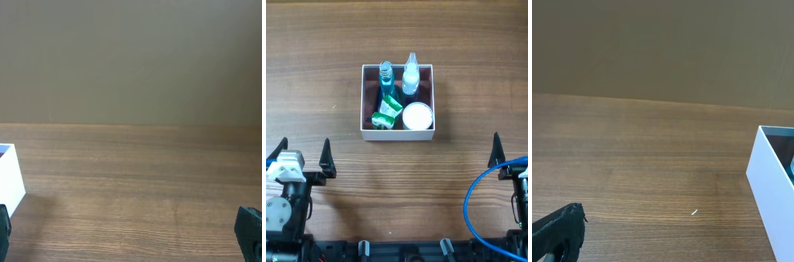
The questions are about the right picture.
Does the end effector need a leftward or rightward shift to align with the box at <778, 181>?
right
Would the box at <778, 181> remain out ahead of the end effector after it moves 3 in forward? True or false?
True.
